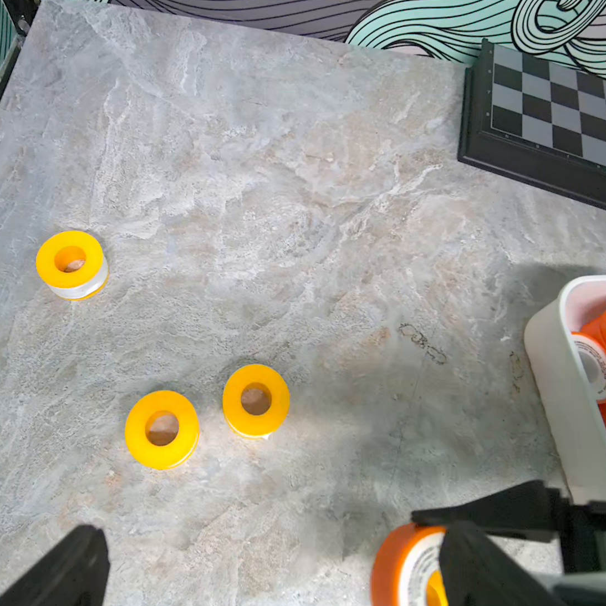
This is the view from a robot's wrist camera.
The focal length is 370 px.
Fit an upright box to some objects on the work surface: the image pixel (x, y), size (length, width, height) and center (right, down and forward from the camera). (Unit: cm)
1. yellow tape roll: [256, 402]; [5.5, 5.4, 2.4]; [-4.3, 8.7, 33.2] cm
2. yellow tape roll: [74, 264]; [6.0, 5.8, 2.7]; [-22.4, -3.1, 35.4] cm

